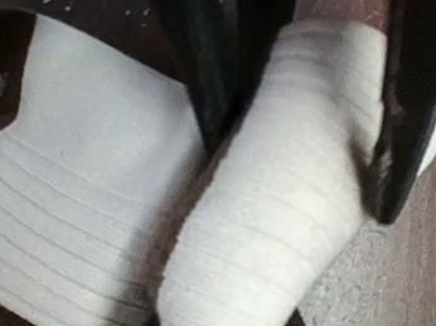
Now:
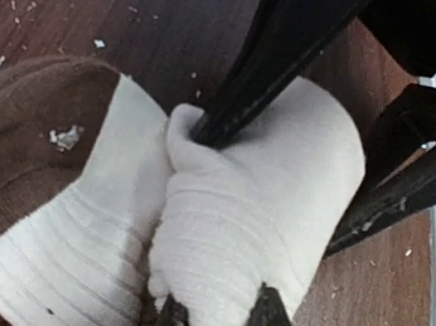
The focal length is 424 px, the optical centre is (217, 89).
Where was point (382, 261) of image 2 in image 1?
out of view
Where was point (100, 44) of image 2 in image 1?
out of view
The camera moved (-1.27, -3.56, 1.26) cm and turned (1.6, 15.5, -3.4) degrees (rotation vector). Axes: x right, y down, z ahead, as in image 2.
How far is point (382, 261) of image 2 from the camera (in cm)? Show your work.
Same point in image 1: out of view, so can't triangulate
Depth by eye: about 14.2 cm
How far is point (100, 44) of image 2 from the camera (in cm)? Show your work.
Same point in image 1: out of view, so can't triangulate
Depth by eye: about 14.5 cm
